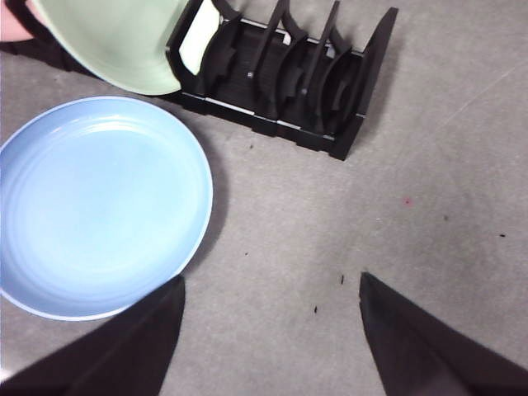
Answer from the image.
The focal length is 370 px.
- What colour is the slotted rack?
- Black
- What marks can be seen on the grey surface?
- It has scattered small dark specks, a red spot and some faint scratches.
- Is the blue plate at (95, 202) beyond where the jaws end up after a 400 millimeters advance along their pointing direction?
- Nope.
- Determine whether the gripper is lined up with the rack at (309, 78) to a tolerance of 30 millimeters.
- Nope.
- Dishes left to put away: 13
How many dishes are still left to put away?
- There are 13 dishes left to put away.
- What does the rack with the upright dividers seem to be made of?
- It seems to be made of plastic.
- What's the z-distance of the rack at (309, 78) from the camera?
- 304 millimeters.
